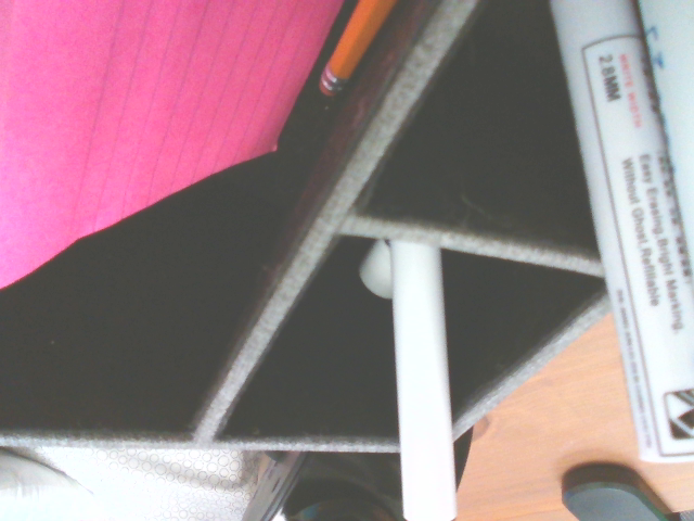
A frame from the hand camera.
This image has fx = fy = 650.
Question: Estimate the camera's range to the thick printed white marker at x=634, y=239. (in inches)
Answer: 5.1 in

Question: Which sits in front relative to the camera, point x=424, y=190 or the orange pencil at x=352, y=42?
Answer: point x=424, y=190

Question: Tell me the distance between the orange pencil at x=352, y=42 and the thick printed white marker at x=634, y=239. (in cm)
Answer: 8.4 cm

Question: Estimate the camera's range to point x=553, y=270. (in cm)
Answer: 17.5 cm

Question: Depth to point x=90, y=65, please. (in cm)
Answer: 12.1 cm

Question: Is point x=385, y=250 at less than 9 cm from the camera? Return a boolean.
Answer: false

